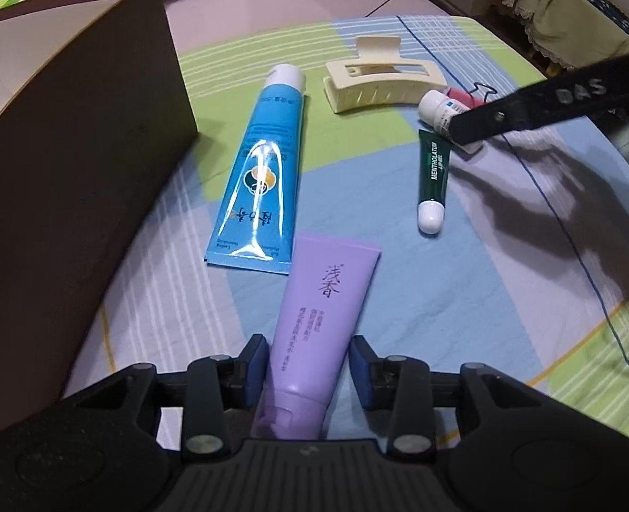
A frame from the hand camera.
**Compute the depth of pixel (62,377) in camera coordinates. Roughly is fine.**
15 centimeters

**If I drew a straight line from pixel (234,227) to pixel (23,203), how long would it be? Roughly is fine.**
11 centimeters

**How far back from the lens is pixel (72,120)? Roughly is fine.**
11 centimeters

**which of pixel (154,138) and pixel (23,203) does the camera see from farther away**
Pixel (154,138)

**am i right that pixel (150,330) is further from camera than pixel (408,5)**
No

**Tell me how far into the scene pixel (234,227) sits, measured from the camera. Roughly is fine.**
19 centimeters

